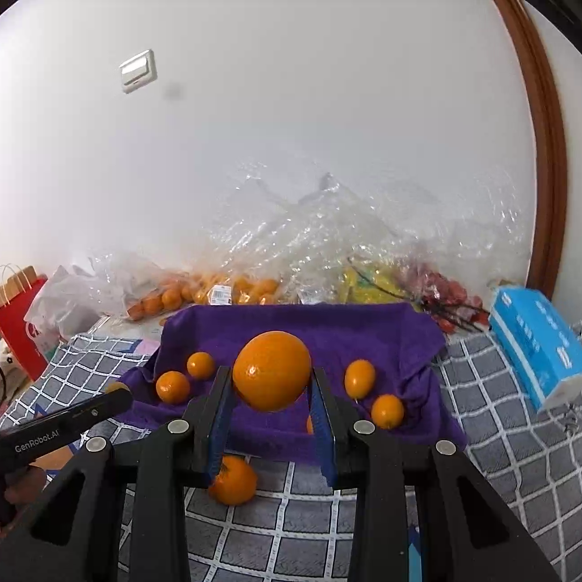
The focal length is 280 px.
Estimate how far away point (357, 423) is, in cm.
7.8
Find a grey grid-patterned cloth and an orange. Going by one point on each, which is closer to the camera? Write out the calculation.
Grey grid-patterned cloth: at (294, 532), depth ≈ 16.0 cm
Orange: at (271, 368), depth ≈ 10.7 cm
Compare the depths: 10.7 < 16.0
Closer: orange
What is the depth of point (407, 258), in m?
0.34
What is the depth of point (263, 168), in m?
0.45
